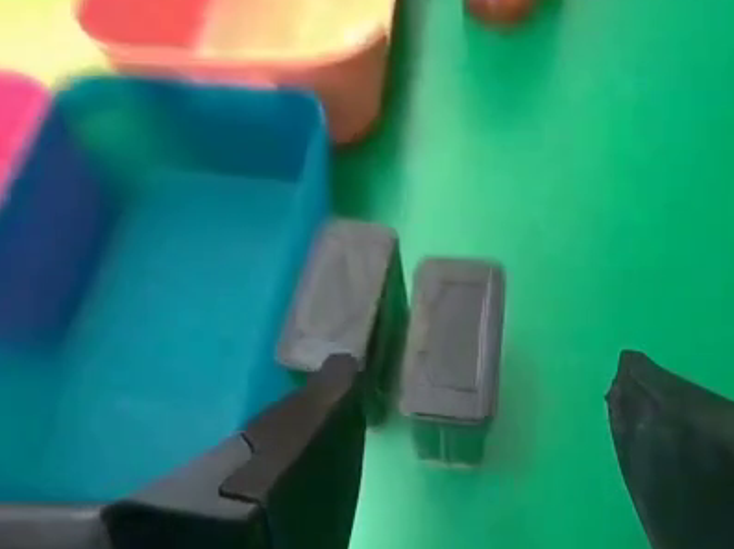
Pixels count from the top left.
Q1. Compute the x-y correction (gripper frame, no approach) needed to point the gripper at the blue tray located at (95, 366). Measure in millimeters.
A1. 173 millimeters left, then 82 millimeters down

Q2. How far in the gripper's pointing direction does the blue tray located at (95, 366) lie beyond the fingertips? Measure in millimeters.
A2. 160 millimeters

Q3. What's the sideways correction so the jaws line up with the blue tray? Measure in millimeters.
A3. 173 millimeters left

